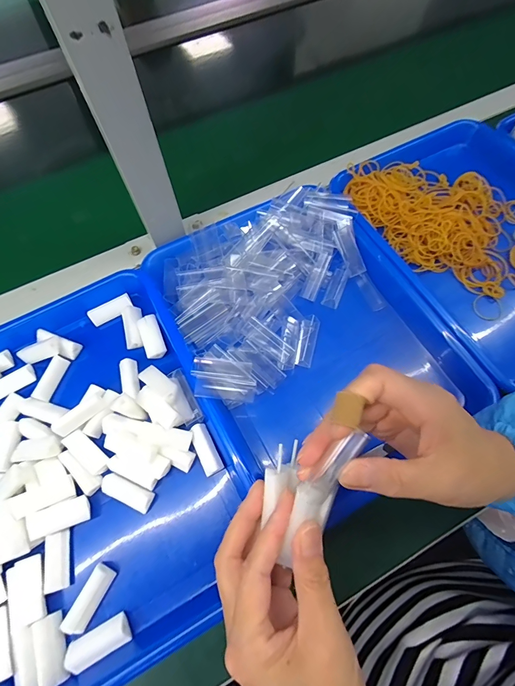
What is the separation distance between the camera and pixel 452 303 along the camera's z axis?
380 mm

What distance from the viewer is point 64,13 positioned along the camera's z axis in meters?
0.210

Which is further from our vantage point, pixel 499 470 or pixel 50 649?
pixel 50 649

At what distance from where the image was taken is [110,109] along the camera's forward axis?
0.263 meters

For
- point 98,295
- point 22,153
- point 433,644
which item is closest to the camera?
point 433,644

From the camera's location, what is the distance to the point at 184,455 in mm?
313

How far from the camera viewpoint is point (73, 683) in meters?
0.257

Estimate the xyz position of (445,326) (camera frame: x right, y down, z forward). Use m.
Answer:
(0.190, -0.017, 0.346)

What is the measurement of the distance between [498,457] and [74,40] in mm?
378

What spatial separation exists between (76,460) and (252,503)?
6.84 inches

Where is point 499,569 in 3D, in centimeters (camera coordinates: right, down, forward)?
(21.6, 20.2, 30.4)

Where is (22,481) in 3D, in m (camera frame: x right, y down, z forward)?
(-0.204, 0.121, 0.297)

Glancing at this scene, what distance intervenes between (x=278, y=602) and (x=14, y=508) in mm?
228

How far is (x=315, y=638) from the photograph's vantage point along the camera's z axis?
0.623 ft

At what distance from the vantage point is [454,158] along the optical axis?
0.492 meters

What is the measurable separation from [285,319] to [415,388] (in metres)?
0.171

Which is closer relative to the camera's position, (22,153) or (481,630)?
(481,630)

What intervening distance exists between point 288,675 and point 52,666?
0.640 ft

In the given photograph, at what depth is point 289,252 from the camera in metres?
0.384

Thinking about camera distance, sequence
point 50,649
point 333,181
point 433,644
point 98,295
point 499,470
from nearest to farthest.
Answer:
point 499,470 < point 50,649 < point 433,644 < point 98,295 < point 333,181

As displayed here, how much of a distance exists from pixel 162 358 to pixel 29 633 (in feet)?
0.788

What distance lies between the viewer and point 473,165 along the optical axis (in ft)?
1.566

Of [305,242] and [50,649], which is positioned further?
[305,242]
